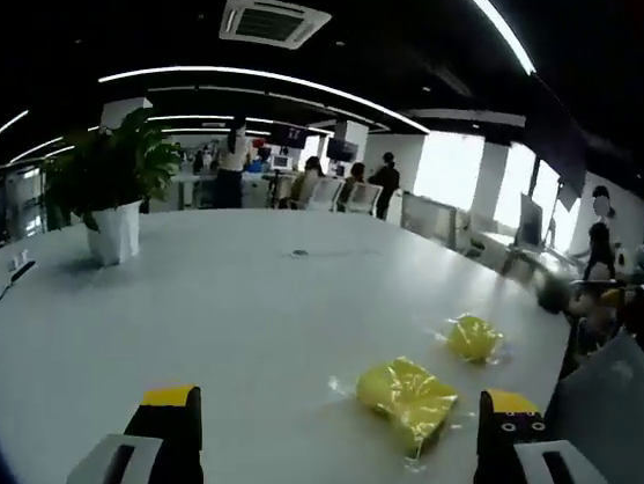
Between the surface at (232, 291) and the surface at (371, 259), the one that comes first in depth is the surface at (232, 291).
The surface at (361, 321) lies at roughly 13.4 inches from the camera.
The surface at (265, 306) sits 13.3 inches from the camera.
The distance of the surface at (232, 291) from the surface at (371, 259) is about 13.6 inches.
